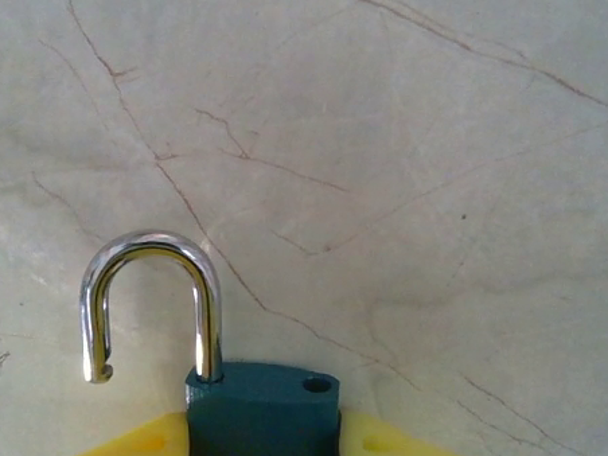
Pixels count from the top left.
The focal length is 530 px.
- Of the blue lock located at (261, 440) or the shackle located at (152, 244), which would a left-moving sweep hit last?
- the shackle
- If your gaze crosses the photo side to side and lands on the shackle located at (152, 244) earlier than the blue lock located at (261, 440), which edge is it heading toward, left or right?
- right
